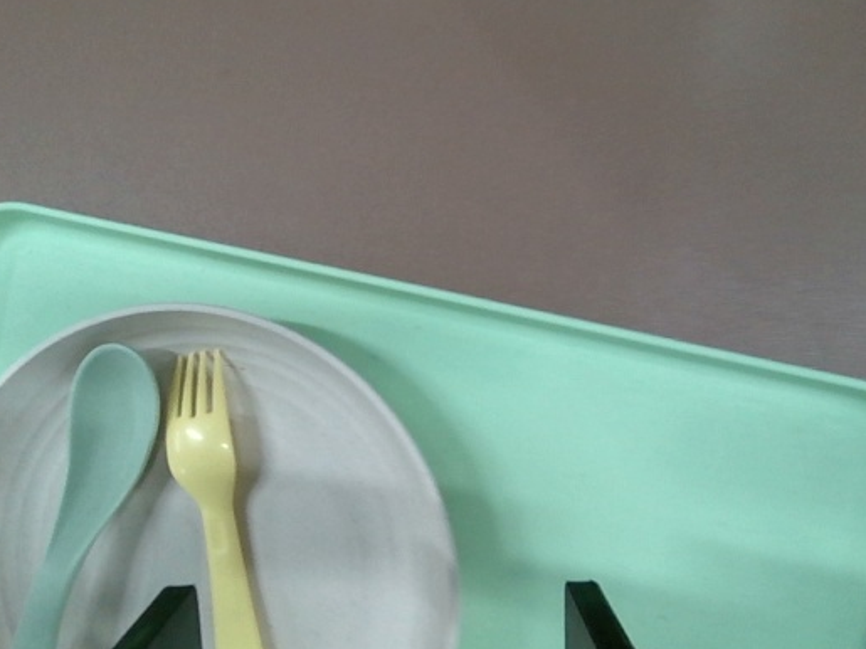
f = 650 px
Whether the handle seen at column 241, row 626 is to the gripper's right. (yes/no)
No.
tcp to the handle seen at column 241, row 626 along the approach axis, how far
6.9 centimeters ahead.
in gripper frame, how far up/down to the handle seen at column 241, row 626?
Move the gripper 4.6 centimeters down.
